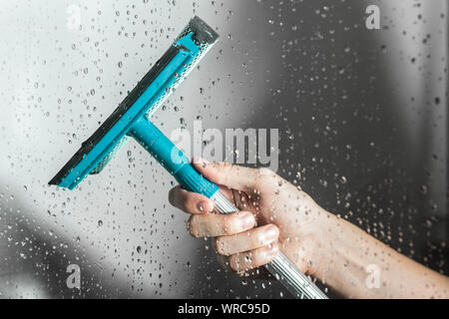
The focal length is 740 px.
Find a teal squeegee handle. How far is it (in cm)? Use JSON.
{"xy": [219, 199], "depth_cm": 69.6}
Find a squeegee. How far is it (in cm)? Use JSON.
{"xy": [161, 145], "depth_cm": 67.0}
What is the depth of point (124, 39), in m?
0.823
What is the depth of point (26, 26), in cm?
84.8
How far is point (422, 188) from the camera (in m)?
0.646
